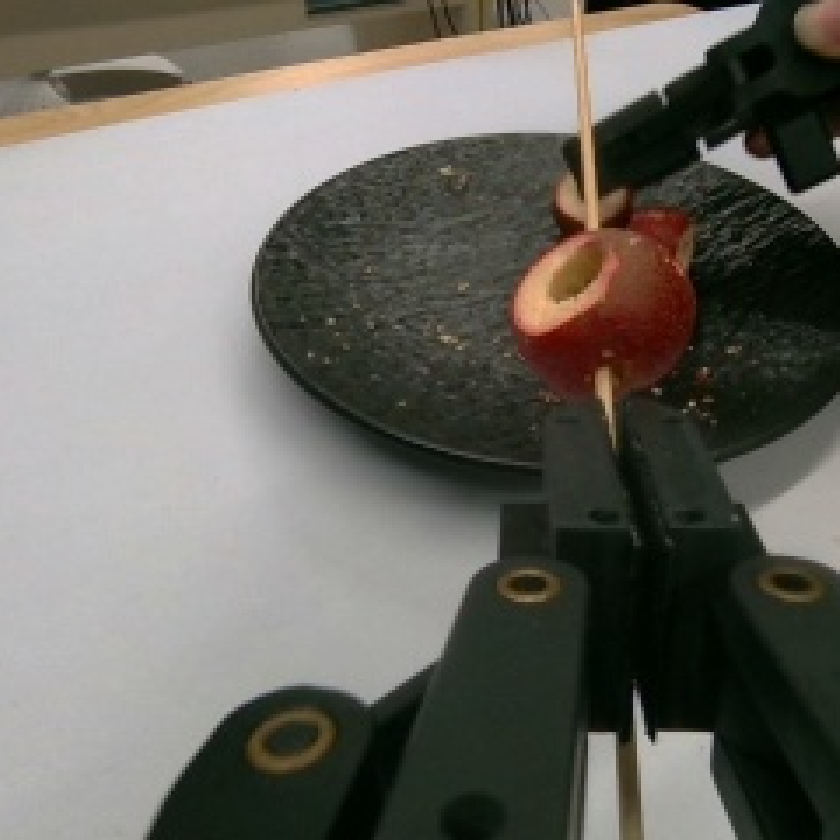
How far should the jaws open to grab the fruit at pixel (607,299)? Give it in centimeters. No need to be exact. Number only.
=> 4
The fruit at pixel (607,299) vs the black plate, which is nearer the lens?
=> fruit
